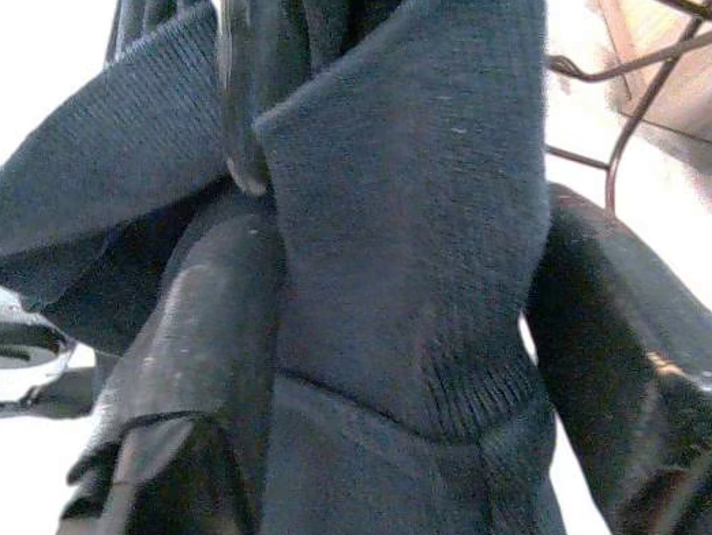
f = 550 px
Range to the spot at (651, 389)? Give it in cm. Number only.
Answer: 5.9
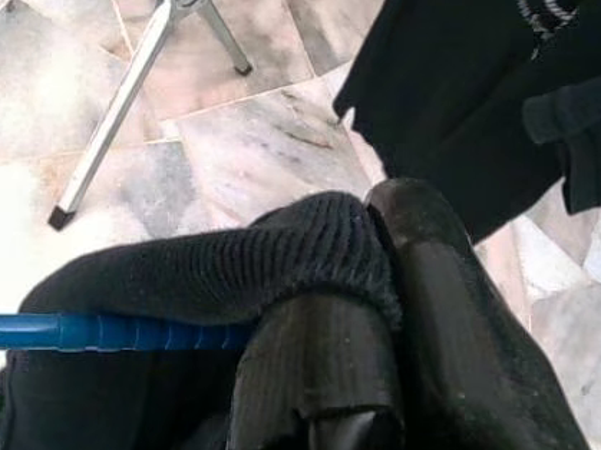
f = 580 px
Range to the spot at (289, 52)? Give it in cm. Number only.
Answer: 112.7
